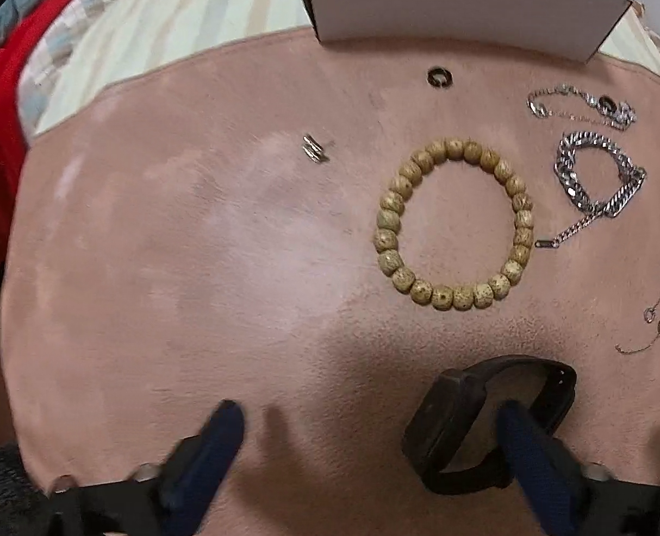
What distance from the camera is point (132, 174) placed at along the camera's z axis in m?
0.181

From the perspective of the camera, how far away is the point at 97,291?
0.562 ft

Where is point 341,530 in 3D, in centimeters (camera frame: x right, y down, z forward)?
(0.2, 12.8, 12.7)

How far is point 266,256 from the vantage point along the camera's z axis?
0.156 metres

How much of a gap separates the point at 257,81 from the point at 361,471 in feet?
0.722

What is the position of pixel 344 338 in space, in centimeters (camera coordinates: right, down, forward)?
(0.6, 3.1, 14.4)

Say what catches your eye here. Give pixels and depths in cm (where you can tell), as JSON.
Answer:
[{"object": "pink suede mat", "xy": [204, 277], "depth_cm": 16.0}, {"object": "wooden bead bracelet", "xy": [456, 224]}, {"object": "black smartwatch", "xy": [475, 423]}, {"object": "chunky silver chain bracelet", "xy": [598, 179]}, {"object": "thin silver bracelet", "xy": [579, 103]}]

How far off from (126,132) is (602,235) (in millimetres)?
302

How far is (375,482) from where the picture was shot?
0.130 meters

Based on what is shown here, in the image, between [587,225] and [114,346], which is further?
[114,346]

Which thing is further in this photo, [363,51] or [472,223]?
[363,51]

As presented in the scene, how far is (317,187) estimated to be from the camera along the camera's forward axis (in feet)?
0.520

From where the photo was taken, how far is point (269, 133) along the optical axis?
0.169 metres

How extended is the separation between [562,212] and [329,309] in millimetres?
127

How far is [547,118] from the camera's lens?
0.484 feet

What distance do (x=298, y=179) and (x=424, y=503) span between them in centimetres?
16.9

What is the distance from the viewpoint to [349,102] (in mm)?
165

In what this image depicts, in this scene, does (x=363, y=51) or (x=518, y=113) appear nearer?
(x=518, y=113)
